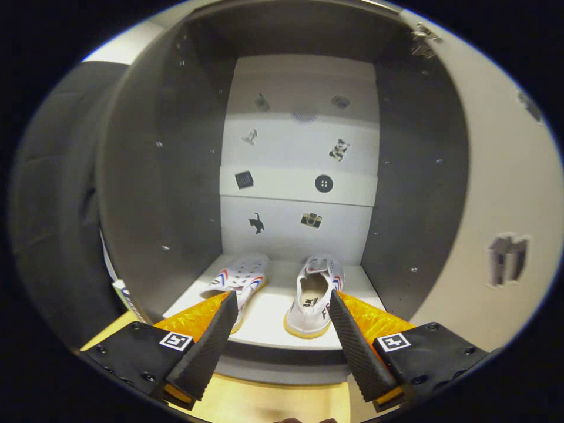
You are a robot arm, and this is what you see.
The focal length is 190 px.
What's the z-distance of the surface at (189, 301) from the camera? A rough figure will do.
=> About 25 cm.
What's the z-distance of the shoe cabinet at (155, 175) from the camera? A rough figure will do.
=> About 21 cm.
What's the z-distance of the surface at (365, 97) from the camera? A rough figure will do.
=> About 33 cm.
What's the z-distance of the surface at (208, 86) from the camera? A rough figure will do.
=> About 27 cm.
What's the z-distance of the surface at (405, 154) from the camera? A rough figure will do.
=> About 24 cm.
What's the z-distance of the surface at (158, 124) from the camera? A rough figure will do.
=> About 18 cm.
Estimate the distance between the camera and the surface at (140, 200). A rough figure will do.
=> About 18 cm.
